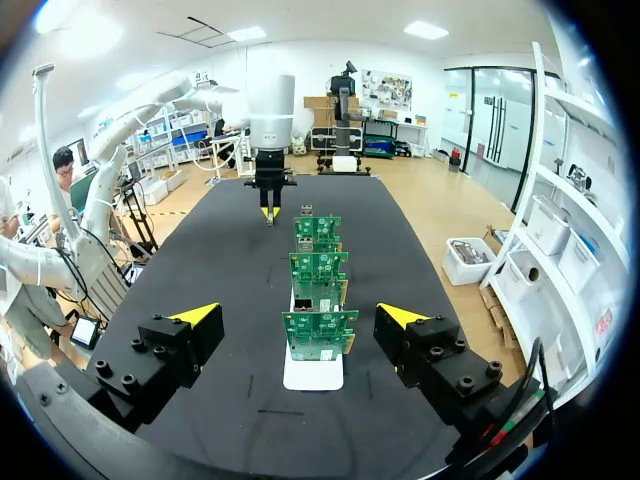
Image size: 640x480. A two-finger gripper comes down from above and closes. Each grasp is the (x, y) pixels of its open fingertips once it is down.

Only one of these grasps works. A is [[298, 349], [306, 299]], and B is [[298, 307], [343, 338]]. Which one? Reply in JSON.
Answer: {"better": "A", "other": "slips"}

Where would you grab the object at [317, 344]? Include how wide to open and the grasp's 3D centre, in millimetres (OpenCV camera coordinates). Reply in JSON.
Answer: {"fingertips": [[278, 326], [360, 320]], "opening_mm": 77, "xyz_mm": [11, 83, 183]}

